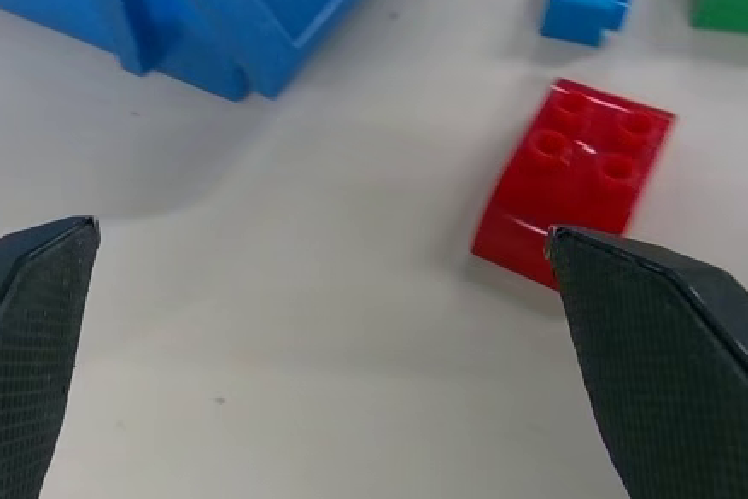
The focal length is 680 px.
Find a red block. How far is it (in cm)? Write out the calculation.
Pixel: (581, 164)
Endpoints: (513, 157), (633, 211)
Span in the image = √((633 − 513)² + (211 − 157)²) = 132 px
Actual span ≈ 3.0 cm
Depth = focal length × actual span / span in the image = 680 × 3.0 / 132 = 15.5 cm
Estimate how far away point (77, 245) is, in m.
0.094
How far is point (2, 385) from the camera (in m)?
0.067
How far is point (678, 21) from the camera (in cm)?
21.7
